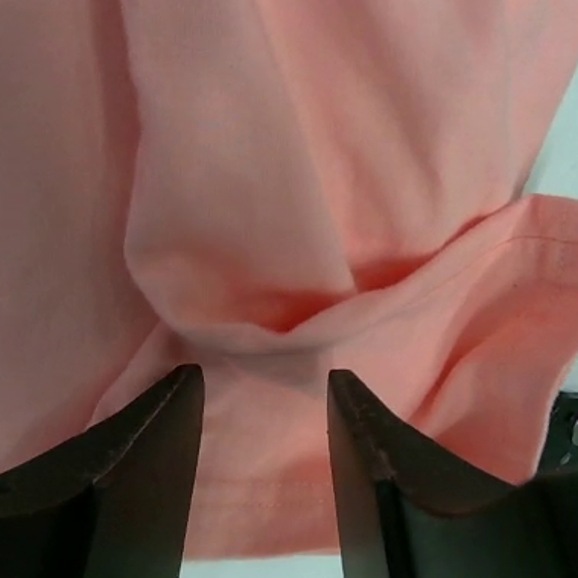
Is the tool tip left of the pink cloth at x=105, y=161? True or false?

false

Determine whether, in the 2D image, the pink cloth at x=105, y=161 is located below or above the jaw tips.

above

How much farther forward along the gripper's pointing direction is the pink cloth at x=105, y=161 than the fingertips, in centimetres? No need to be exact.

2 cm

